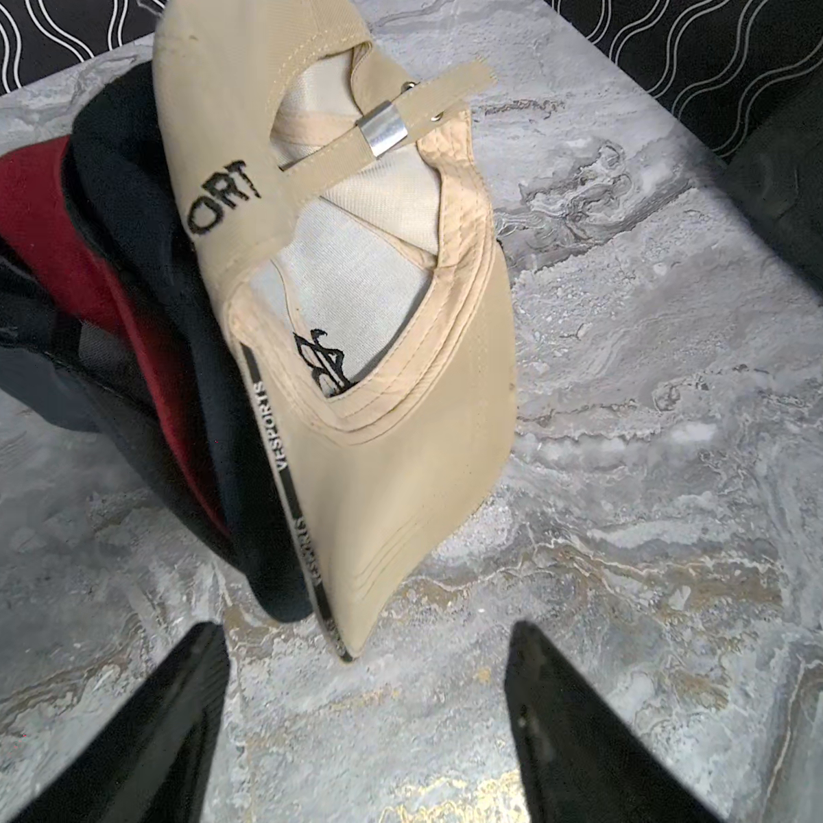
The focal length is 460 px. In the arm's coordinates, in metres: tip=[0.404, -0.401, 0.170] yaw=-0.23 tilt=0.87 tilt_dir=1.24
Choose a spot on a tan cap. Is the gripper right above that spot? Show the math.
Tan cap: at (402, 442)
Where the gripper would land: (334, 616)
Gap right in the image ~ 0.028 m
Gap up in the image ~ 0.070 m
Image right, in the arm's axes = (cos(yaw), sin(yaw)) = (cos(-0.23), sin(-0.23)) = (0.974, -0.228)
Image up, in the arm's axes = (-sin(yaw), cos(yaw)) = (0.228, 0.974)
Move = gap right * image right + gap up * image up = 0.028 * (0.974, -0.228) + 0.070 * (0.228, 0.974) = (0.043, 0.062) m
New position = tip + move = (0.404, -0.401) + (0.043, 0.062) = (0.447, -0.339) m
Length of the move = sqrt(0.043**2 + 0.062**2) = 0.075 m
Lined up (within 0.02 m)? 0.075 >= 0.02, so no
